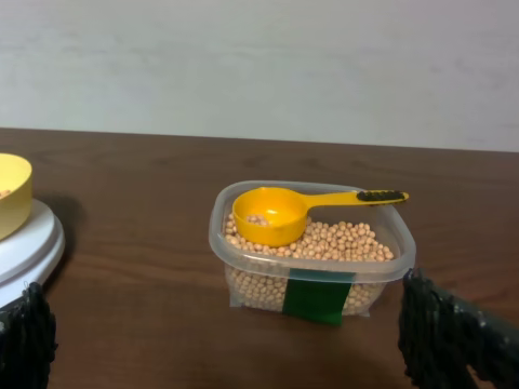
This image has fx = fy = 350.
(1) How far is the green label displaced sideways from the gripper fingers?
A. right by 7.5 cm
B. left by 7.5 cm
Solution: A.
(2) how far in front of the tool tip is the green label, along the approach
A. 61.6 cm
B. 14.2 cm
C. 29.5 cm
Solution: B.
(3) Distance the end effector must still advance to draw level with the yellow scoop?
A. 21.9 cm
B. 3.4 cm
C. 11.8 cm
D. 6.3 cm
Solution: A.
